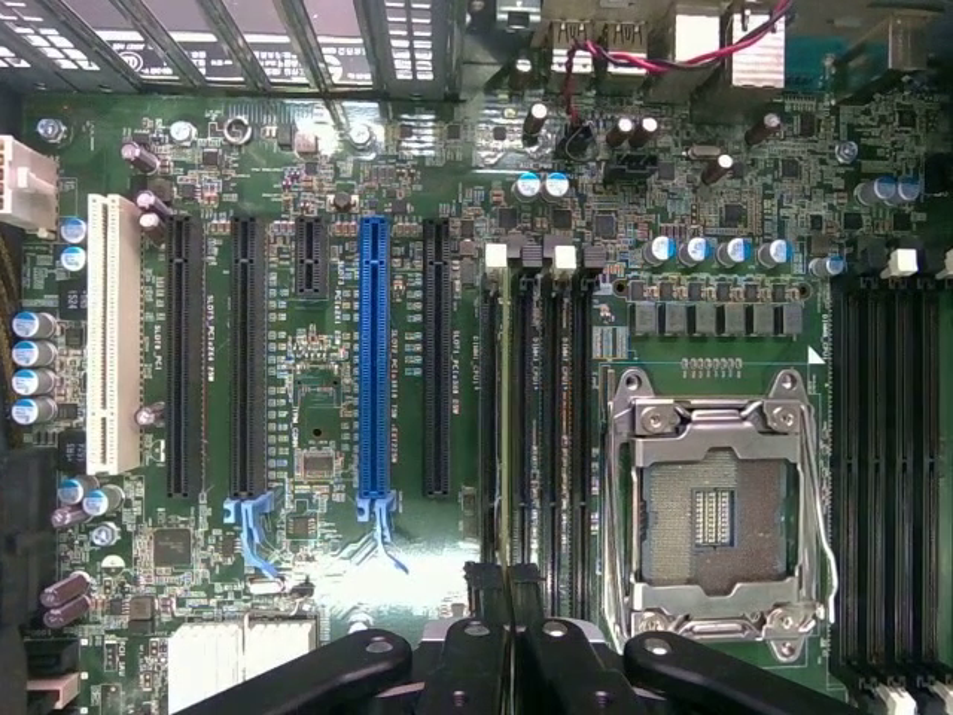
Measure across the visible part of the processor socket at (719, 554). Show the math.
Real size ≈ 8.3 cm
Edges: (719, 639), (721, 397)
Size in the image = √((721 - 719)² + (639 - 397)²) = 242 px
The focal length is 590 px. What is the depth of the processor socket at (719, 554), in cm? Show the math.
Distance = focal length × real size / size in the image = 590 × 8.3 / 242 = 20.2 cm
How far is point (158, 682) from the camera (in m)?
0.19
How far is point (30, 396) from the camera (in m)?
0.18
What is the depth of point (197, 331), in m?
0.19
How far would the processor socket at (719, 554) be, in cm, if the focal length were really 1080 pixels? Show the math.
Distance = focal length × real size / size in the image = 1080 × 8.3 / 242 = 37.0 cm
